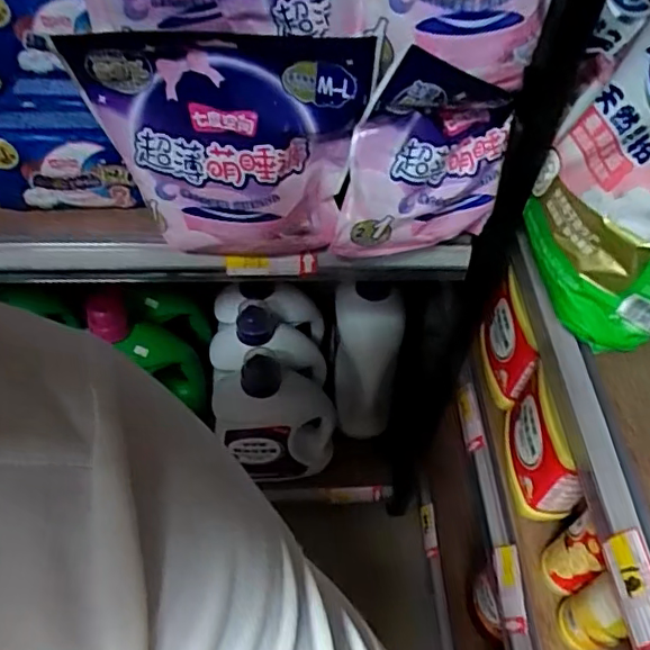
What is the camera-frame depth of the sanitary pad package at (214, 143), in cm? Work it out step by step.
Opposite edges: (52, 45), (375, 45)
True size parallel to the image plane ≈ 28.0 cm
Size in the image = 375 - 52 = 323 px
Focal length ≈ 630 px
Distance from the camera = focal length · true size / size in the image = 630 · 28.0 / 323 = 54.6 cm
